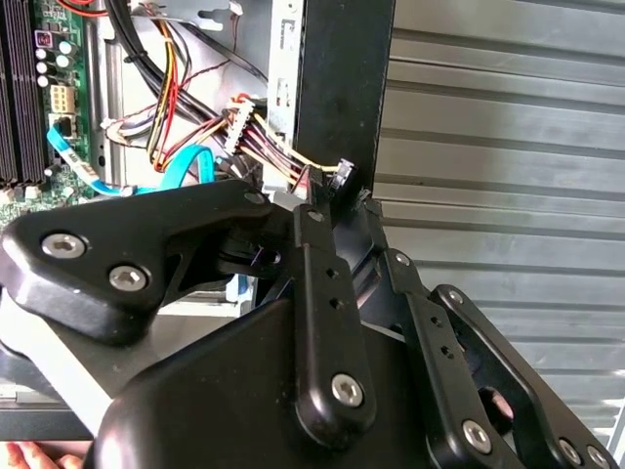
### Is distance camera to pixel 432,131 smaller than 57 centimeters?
yes

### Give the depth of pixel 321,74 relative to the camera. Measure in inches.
roughly 6.1 inches

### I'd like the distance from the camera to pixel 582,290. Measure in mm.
roughly 401 millimeters

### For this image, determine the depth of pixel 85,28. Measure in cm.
roughly 28.5 centimeters

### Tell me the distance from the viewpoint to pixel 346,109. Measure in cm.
roughly 16.0 centimeters

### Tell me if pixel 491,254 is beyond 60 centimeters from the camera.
no

